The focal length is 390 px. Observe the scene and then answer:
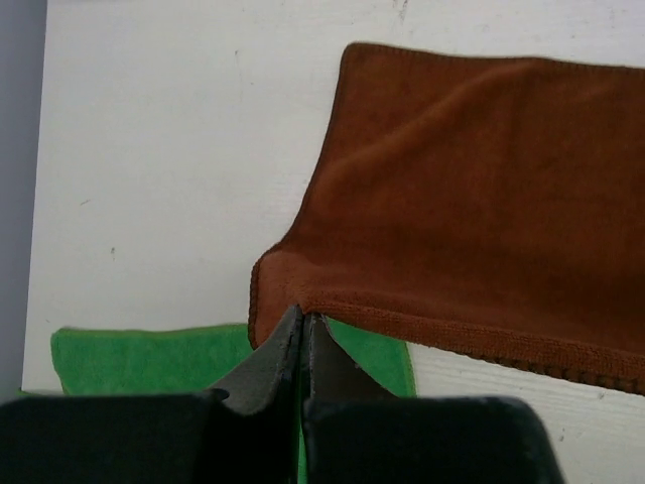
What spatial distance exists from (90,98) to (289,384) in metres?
0.341

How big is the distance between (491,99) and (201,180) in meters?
0.213

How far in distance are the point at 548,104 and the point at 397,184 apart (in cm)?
10.7

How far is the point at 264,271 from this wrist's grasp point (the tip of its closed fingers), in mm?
131

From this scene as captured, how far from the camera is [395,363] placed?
26.4cm

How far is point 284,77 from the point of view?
0.287 metres

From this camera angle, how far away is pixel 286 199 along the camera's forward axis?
0.935ft

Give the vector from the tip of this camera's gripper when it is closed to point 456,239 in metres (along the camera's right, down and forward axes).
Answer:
(0.090, -0.028, 0.103)

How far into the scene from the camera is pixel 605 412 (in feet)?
0.793

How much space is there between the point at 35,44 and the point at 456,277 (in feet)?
1.339

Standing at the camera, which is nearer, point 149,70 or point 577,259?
point 577,259

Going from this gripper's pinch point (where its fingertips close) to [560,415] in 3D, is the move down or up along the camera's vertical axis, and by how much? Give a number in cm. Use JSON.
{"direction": "down", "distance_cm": 8.4}

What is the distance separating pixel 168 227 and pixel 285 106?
129 mm

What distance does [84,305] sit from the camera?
12.51 inches

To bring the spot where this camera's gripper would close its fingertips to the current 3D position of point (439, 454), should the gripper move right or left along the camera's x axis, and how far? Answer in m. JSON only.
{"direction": "right", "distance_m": 0.017}

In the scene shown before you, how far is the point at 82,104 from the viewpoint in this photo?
32.1 centimetres

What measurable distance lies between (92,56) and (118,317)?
0.703 feet

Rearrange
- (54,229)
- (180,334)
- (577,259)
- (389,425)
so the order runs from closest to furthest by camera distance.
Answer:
(389,425), (577,259), (180,334), (54,229)

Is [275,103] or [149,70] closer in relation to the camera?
[275,103]

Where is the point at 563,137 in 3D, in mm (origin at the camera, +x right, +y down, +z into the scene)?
(147, -67, 244)

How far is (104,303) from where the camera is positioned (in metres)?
0.314

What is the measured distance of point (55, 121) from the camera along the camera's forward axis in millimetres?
326

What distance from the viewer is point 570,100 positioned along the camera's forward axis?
24.5 cm

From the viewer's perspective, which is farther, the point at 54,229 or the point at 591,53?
the point at 54,229

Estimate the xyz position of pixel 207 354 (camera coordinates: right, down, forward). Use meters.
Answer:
(-0.091, 0.081, 0.291)

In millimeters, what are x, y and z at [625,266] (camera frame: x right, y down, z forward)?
(177, 13, 232)

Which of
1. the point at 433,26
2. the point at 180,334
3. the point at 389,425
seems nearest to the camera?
the point at 389,425
